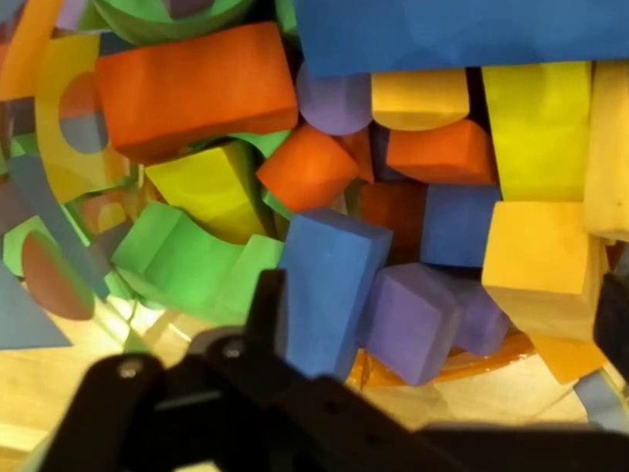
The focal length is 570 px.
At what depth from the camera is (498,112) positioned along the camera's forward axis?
21.8 cm

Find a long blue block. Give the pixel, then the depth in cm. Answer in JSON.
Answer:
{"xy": [540, 10], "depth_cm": 17.5}

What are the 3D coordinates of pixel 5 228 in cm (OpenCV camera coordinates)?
(-10.2, -0.3, 19.2)

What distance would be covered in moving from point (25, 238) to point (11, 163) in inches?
1.36

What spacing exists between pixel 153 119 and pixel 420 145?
10.7 cm

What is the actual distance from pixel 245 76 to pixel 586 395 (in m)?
0.21

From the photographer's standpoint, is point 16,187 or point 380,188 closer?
point 16,187

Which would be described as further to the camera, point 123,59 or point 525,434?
point 123,59

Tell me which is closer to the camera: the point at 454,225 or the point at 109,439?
the point at 109,439

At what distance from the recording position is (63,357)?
1.172 ft

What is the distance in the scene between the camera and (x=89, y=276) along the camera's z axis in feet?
0.77

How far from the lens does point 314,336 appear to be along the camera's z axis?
24.1cm

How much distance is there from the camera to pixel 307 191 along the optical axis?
0.860ft

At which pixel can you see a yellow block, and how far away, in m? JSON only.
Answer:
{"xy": [536, 249], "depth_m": 0.215}

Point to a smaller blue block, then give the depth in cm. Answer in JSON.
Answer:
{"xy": [459, 224], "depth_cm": 25.9}

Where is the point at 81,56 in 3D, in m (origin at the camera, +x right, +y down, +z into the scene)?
(-0.096, -0.074, 0.239)

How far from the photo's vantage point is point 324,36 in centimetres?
19.7

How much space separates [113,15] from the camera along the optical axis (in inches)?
8.61

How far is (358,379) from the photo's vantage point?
30.6 cm

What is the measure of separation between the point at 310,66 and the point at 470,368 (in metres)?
0.20
